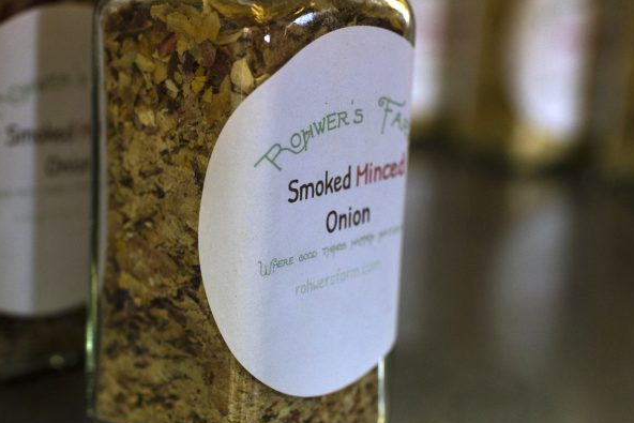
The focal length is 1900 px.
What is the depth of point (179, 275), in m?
0.34
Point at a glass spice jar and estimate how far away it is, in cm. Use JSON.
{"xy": [248, 168], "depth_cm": 32.8}
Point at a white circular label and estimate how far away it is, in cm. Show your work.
Pixel: (313, 213)
Edges: (282, 390), (346, 28)
Span in pixels = √((346 - 282)² + (390 - 28)²) = 368 px
Real span ≈ 6.5 cm
Depth = focal length × real span / span in pixels = 1900 × 6.5 / 368 = 33.6 cm
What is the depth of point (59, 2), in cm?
37.8
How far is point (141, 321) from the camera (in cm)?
35.0
